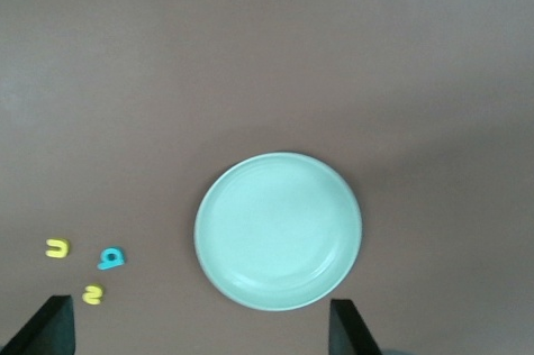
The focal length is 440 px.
Q: Do you know how far the fingertips are from the blue plate located at column 278, row 229? Reply in plain English.
A: Something like 38.3 cm.
